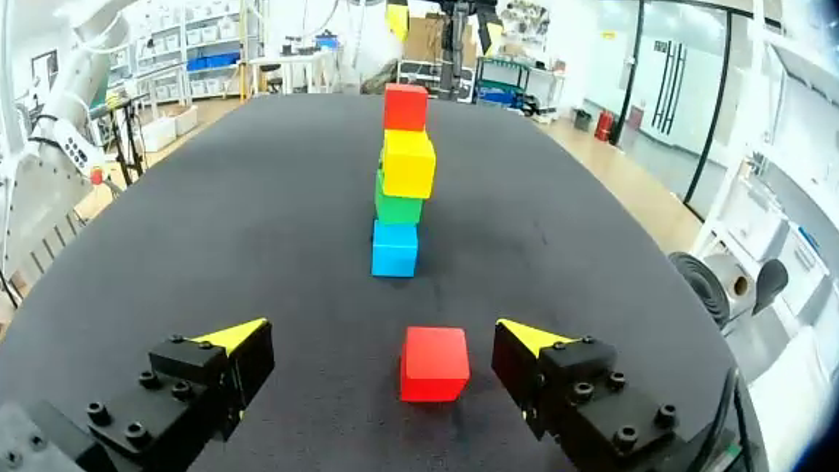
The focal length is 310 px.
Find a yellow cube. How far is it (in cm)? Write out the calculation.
Position in the image: (408, 153)
Edges: (383, 164), (434, 164)
Span in the image = 434 - 383 = 51 px
Real span ≈ 3.1 cm
Depth = focal length × real span / span in the image = 310 × 3.1 / 51 = 18.8 cm
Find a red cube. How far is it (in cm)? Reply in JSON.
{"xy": [434, 357], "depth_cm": 13.4}
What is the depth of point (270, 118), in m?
0.520
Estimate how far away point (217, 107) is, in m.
3.424
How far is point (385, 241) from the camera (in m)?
0.208
